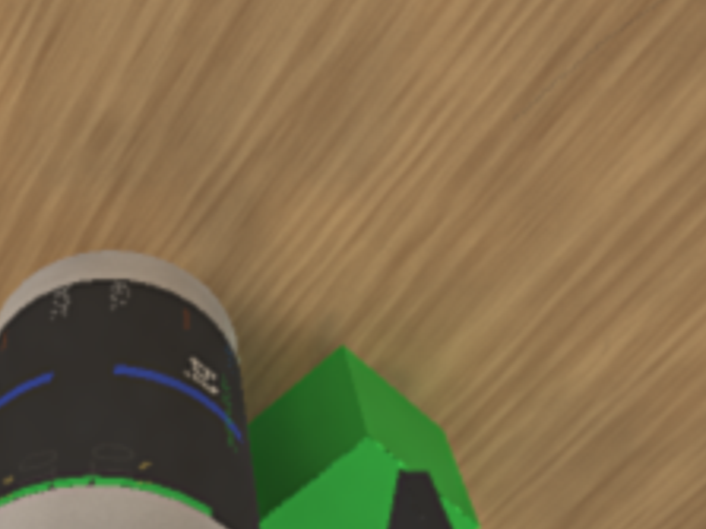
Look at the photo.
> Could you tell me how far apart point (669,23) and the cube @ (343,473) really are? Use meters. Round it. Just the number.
0.12
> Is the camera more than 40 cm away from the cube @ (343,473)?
no
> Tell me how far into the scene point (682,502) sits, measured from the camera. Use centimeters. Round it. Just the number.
34
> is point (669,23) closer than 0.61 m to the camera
yes
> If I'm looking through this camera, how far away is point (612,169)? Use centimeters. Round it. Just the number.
29
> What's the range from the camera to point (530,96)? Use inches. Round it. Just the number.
11
